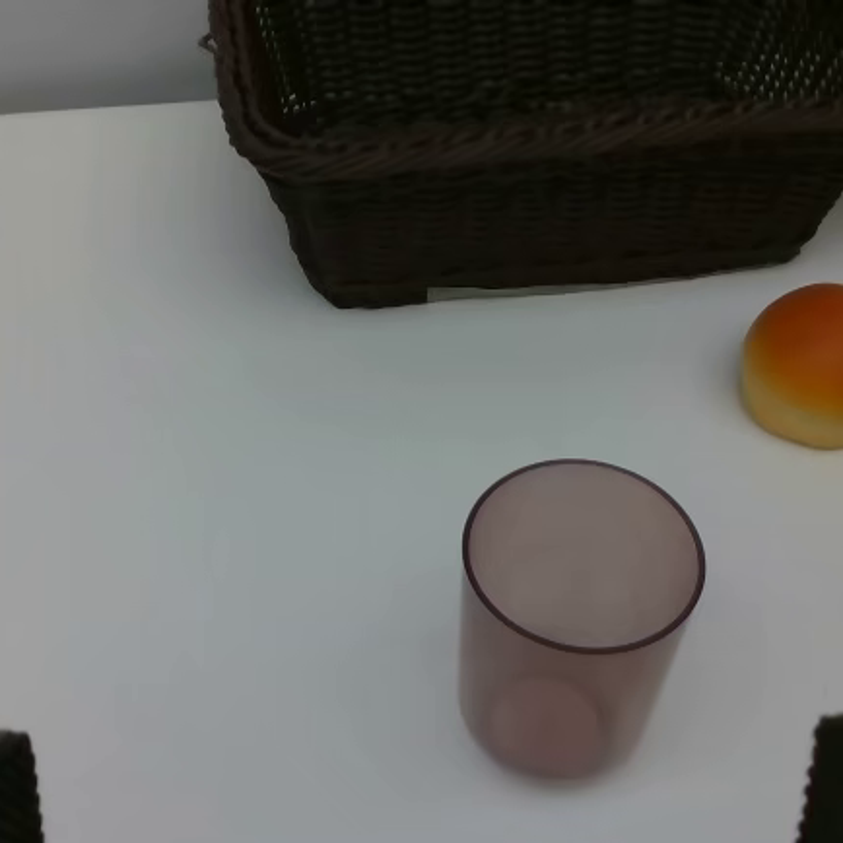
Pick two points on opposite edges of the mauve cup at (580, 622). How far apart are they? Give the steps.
True size ≈ 10.5 cm
Endpoints: (576, 782), (586, 460)
Apparent size = √((586 - 576)² + (782 - 460)²) = 322 px
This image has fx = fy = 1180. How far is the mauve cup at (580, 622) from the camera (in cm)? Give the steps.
Distance from the camera = focal length · true size / apparent size = 1180 · 10.5 / 322 = 38.5 cm
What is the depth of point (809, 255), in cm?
56.1
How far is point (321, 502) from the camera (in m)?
0.468
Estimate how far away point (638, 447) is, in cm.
48.6
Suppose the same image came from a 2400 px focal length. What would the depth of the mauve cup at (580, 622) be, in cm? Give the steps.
Distance from the camera = focal length · true size / apparent size = 2400 · 10.5 / 322 = 78.3 cm
